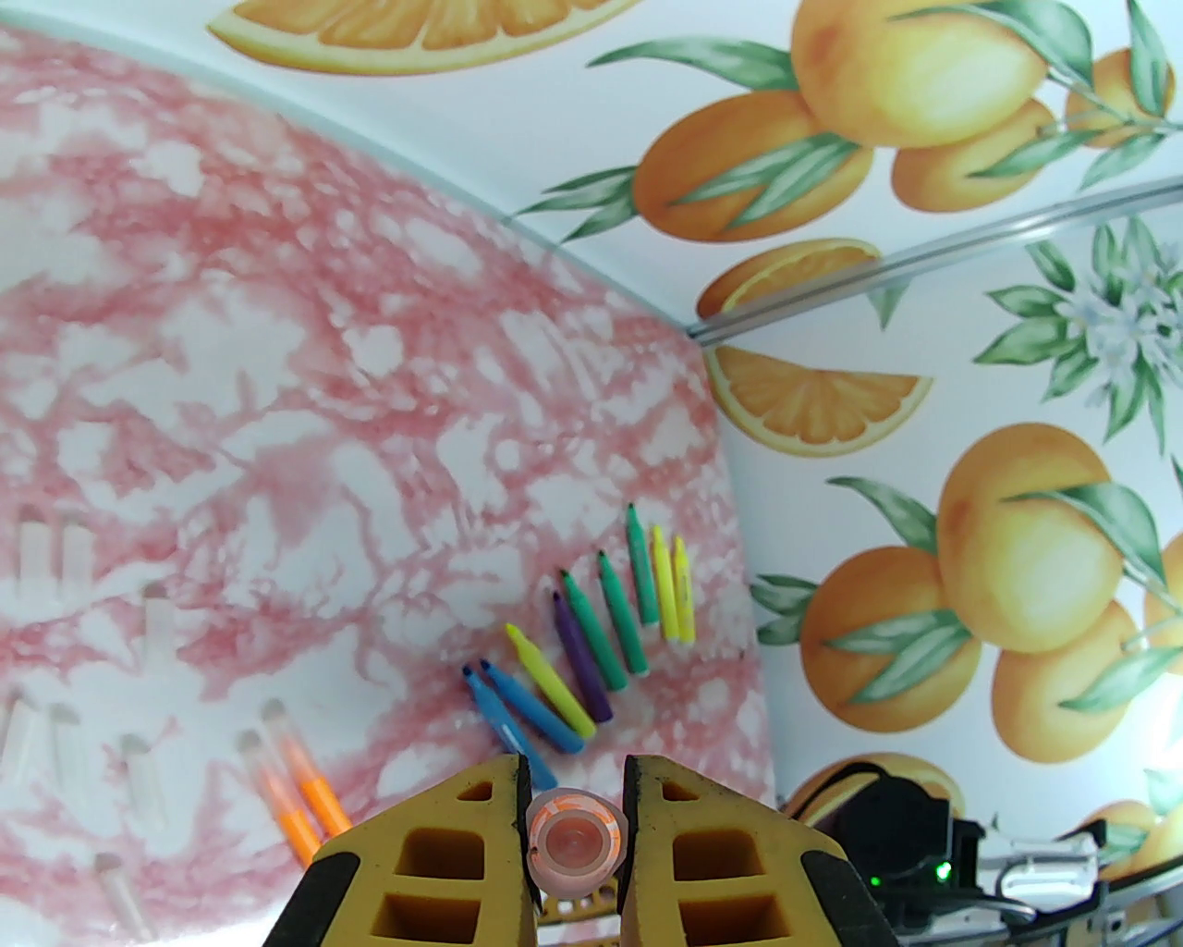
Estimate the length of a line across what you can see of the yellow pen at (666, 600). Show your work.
Real size ≈ 11.7 cm
Edges: (657, 526), (672, 641)
Size in pixels = √((672 − 657)² + (641 − 526)²) = 116 px
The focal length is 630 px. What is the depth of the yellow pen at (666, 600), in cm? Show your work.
Distance = focal length × real size / size in pixels = 630 × 11.7 / 116 = 63.5 cm
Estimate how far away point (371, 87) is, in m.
0.390
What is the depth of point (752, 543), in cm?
88.6
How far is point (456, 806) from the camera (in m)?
0.073
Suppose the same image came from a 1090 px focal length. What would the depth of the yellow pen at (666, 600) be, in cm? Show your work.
Distance = focal length × real size / size in pixels = 1090 × 11.7 / 116 = 109.9 cm
